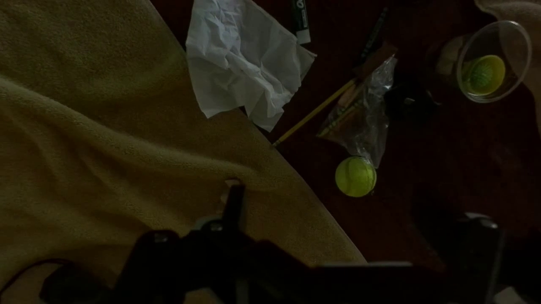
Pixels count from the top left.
Operator: Straight-line distance, the plastic bag at (373,114) to the table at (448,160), in cm?
Robot: ~21.3 centimeters
Operator: Work out how far the table is from the camera's viewpoint. In cm, please.
Robot: ~54.4 centimeters
Operator: Give your best guess for how wide the tennis ball is. In cm, please.
Robot: ~6.2 centimeters
